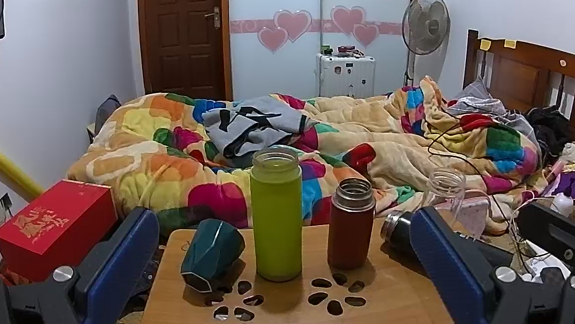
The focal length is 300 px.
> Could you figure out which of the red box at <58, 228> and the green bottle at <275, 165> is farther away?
the red box
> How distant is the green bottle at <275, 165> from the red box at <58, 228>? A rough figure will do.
approx. 44 cm
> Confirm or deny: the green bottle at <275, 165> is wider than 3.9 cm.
yes
